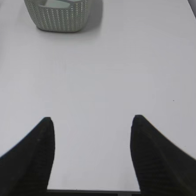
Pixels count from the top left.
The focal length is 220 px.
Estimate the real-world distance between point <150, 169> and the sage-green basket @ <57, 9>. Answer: Point <150, 169> and the sage-green basket @ <57, 9> are 42.9 cm apart.
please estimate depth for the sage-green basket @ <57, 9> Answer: The sage-green basket @ <57, 9> is at a depth of 44.7 cm.
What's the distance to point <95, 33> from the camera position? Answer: Point <95, 33> appears at a camera distance of 50.9 cm.
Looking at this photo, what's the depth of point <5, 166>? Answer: The depth at point <5, 166> is 7.5 cm.
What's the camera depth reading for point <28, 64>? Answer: Point <28, 64> sits 44.7 cm from the camera.
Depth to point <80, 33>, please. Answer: From the viewpoint of this photo, point <80, 33> is 50.7 cm away.
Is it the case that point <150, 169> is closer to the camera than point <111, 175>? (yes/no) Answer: Yes.
